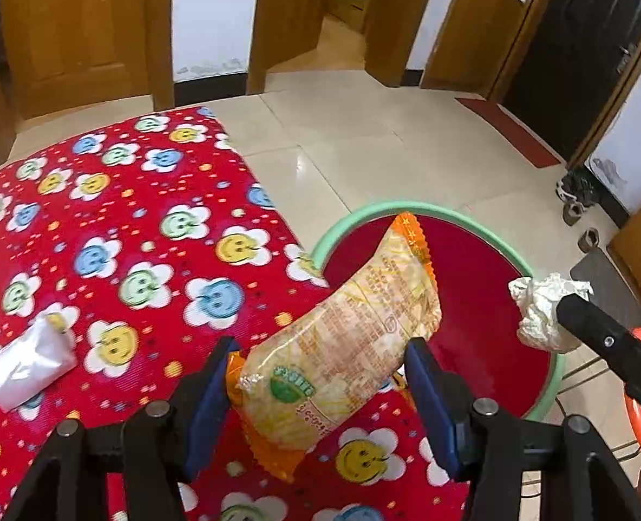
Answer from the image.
1. Tell me the distance from the camera to the bin at pixel (368, 212). (in cm) Use a full sentence.
The range from the camera to the bin at pixel (368, 212) is 30.4 cm.
2. Tell me the distance from the camera to the yellow snack packet at pixel (351, 327). (in cm) Use a full sentence.
The range from the camera to the yellow snack packet at pixel (351, 327) is 10.9 cm.
3. Tell me the distance from the camera to the table at pixel (114, 223). (in cm) Use a full sentence.
The range from the camera to the table at pixel (114, 223) is 22.3 cm.
4. Tell me the distance from the camera to the spot at (267, 80). (in cm) Use a full sentence.
The range from the camera to the spot at (267, 80) is 157.5 cm.
5. Tell me the distance from the camera to the spot at (388, 321). (in cm) Use a full sentence.
The range from the camera to the spot at (388, 321) is 11.6 cm.
6. Tell me the distance from the camera to the wad at pixel (541, 310). (in cm) Use a full sentence.
The range from the camera to the wad at pixel (541, 310) is 16.4 cm.
